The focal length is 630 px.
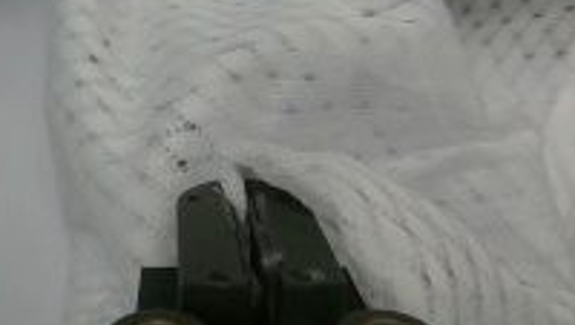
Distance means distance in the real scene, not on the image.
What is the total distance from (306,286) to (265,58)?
0.074 metres

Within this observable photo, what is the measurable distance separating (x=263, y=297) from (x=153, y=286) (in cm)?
1.5

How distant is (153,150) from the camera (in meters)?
0.133

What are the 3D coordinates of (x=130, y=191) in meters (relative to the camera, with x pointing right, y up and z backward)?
(-0.034, -0.006, -0.131)

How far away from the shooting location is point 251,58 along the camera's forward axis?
5.52 inches

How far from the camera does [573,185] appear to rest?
0.141m

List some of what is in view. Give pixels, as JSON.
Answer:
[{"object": "mesh cloth", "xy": [340, 58]}]

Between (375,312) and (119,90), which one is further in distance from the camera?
(119,90)

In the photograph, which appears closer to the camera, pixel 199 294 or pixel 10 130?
pixel 199 294

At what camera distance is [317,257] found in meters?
0.084

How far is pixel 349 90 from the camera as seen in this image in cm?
14.7

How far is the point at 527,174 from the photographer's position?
0.472 ft

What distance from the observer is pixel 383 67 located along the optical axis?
0.149 meters

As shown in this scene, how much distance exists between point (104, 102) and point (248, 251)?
71 mm

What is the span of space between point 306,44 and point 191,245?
7.0cm

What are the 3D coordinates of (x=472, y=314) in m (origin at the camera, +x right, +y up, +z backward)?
(0.030, -0.025, -0.106)

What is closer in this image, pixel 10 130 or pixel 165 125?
pixel 165 125

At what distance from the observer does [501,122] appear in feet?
0.536
